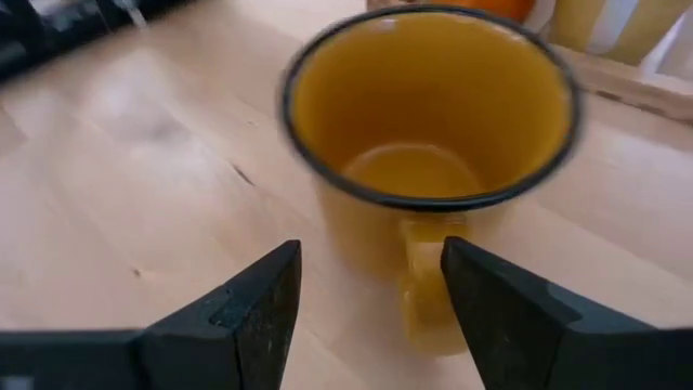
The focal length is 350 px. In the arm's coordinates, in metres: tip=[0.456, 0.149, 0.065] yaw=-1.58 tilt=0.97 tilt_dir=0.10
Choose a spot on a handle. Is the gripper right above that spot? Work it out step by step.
Handle: at (430, 270)
Where the gripper would land: (391, 323)
Offset right in the picture ≈ 0.016 m
Offset up in the picture ≈ -0.002 m
Picture right, in the arm's axes = (cos(yaw), sin(yaw)) = (cos(-1.58), sin(-1.58)) = (-0.009, -1.000)
Picture up, in the arm's axes = (-sin(yaw), cos(yaw)) = (1.000, -0.009)
Move = offset right × picture right + offset up × picture up = 0.016 × (-0.009, -1.000) + (-0.002) × (1.000, -0.009) = (-0.002, -0.016) m
Target = tip + move = (0.456, 0.149) + (-0.002, -0.016) = (0.454, 0.133) m
Length of the move = √((-0.002)² + (-0.016)²) = 0.016 m
Lined up (within 0.02 m)? 0.016 < 0.02, so yes
